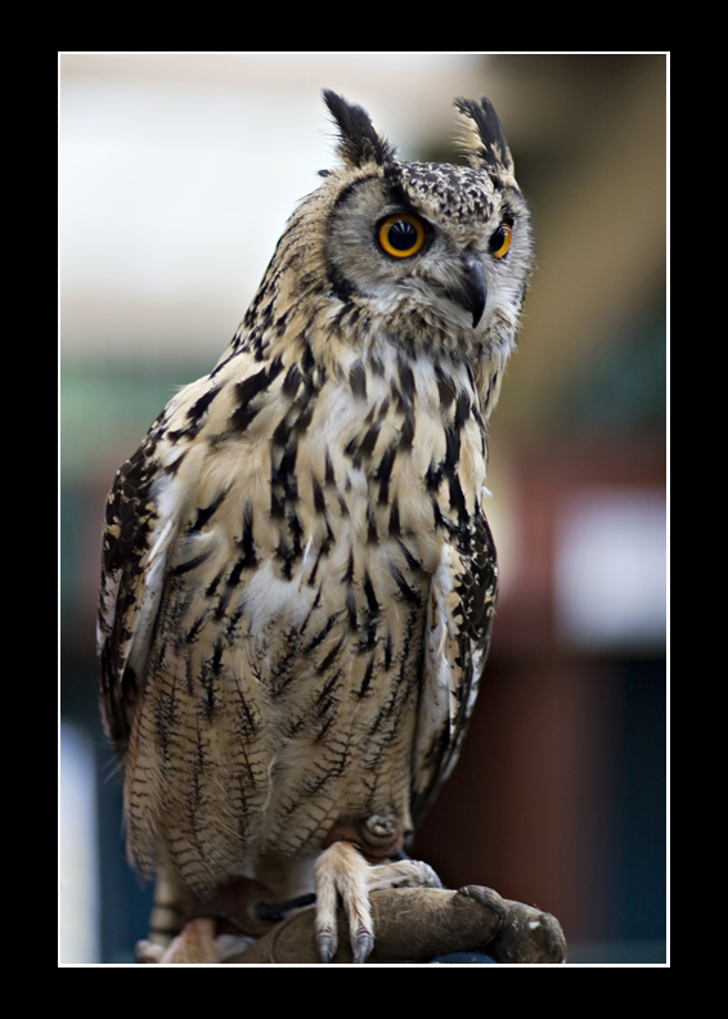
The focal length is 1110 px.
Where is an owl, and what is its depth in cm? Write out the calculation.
Pixel: (317, 548)
Edge pixels: (214, 960), (458, 104)
Apparent size = √((458 − 214)² + (960 − 104)²) = 890 px
Physical size ≈ 44.0 cm
Depth = focal length × physical size ÷ apparent size = 1110 × 44.0 ÷ 890 = 54.9 cm
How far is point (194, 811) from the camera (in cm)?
59.2
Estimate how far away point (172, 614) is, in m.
0.554
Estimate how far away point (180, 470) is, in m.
0.538
